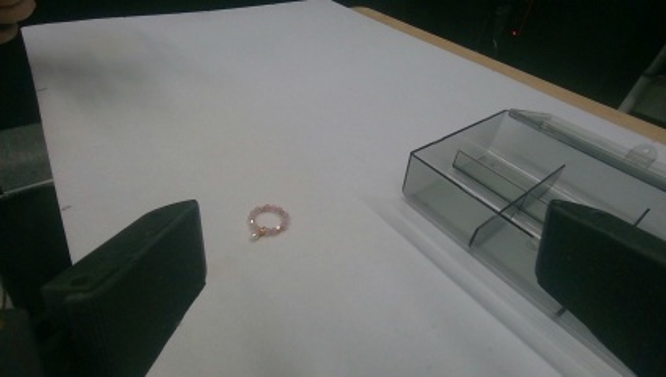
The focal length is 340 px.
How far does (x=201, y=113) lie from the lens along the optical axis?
0.323 metres

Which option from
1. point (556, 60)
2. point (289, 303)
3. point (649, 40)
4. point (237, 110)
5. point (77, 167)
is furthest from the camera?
point (556, 60)

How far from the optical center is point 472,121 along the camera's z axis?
13.72 inches

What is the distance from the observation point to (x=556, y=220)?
0.082 meters

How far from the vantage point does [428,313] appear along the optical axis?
18.6 centimetres

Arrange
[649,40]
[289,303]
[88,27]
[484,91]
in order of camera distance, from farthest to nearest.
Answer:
[649,40]
[88,27]
[484,91]
[289,303]

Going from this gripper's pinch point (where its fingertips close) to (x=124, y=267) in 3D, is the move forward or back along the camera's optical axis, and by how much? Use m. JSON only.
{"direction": "back", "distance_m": 0.052}

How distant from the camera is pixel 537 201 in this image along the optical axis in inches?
10.07

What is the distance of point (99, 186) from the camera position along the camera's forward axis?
0.239 meters

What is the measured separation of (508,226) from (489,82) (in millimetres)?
306

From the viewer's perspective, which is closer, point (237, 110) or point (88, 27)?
point (237, 110)

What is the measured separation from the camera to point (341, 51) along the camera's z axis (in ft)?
1.547

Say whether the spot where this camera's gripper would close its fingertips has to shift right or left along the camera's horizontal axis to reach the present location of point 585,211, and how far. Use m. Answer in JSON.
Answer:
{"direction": "right", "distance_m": 0.051}

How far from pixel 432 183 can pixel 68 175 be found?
0.845ft

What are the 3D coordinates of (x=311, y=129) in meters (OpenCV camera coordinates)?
(-0.018, -0.055, 0.315)

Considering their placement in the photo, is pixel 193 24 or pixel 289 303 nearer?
pixel 289 303

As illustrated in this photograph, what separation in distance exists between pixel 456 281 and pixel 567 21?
1899 mm

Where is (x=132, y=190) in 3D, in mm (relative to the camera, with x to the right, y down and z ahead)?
(-140, 1, 238)

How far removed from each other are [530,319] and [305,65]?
359 millimetres

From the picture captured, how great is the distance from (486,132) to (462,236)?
0.345 ft

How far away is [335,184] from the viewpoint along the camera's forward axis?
0.855 ft

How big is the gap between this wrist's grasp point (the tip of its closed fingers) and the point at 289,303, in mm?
95

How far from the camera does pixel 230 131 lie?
30.4cm

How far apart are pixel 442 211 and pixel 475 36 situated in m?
1.883

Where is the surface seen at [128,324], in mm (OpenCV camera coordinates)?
(-36, 24, 60)

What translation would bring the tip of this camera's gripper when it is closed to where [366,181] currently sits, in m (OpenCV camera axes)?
(0.018, -0.014, 0.153)

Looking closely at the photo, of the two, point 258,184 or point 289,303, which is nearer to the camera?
point 289,303
